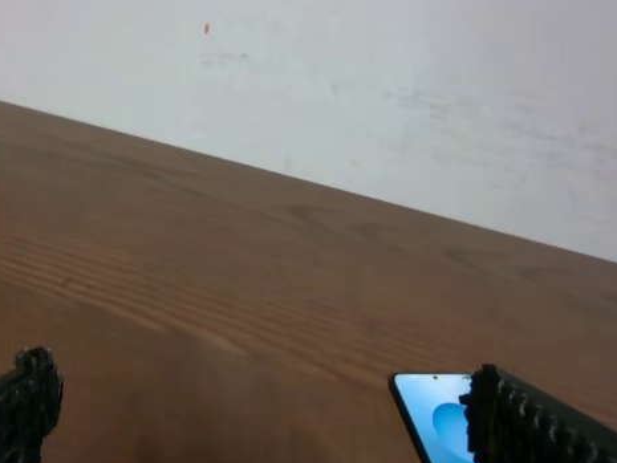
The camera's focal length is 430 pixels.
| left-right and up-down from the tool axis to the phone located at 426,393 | right: 12.0 centimeters; down: 16.8 centimeters |
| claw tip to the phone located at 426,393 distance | 26.3 centimeters |
